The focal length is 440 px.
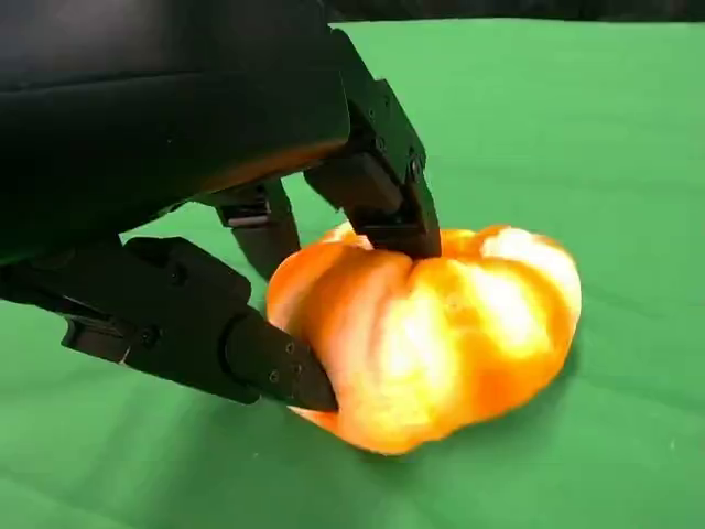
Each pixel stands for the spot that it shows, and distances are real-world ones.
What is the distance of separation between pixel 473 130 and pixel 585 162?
0.074 m

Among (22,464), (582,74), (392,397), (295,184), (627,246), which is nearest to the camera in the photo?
(392,397)

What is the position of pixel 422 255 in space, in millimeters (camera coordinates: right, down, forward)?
(21, -4, 146)

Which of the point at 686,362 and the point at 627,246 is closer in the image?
the point at 686,362

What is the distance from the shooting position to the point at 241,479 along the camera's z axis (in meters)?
0.142

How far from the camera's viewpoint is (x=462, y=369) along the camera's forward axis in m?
0.127

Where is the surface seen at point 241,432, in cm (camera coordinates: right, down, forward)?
(-4.2, 6.0, 15.5)

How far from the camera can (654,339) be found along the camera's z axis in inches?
5.98

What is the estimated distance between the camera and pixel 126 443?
0.156 metres

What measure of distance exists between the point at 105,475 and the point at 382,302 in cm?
11.3

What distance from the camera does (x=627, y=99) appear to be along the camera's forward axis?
0.919 ft

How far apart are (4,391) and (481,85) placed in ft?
1.142

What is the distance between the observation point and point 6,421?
16.9cm

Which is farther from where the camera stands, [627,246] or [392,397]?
[627,246]

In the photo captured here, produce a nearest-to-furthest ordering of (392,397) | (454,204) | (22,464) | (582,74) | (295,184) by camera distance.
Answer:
(392,397)
(22,464)
(454,204)
(295,184)
(582,74)

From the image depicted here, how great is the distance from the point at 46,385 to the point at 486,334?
181mm

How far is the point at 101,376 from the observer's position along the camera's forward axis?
0.183 meters

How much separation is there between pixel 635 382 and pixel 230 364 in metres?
0.130

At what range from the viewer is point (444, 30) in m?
0.453

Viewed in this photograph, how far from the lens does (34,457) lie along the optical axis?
155 mm

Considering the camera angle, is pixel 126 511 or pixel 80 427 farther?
pixel 80 427

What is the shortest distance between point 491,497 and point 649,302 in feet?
0.318

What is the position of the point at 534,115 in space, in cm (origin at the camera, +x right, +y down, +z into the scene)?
(11.6, -10.0, 28.4)
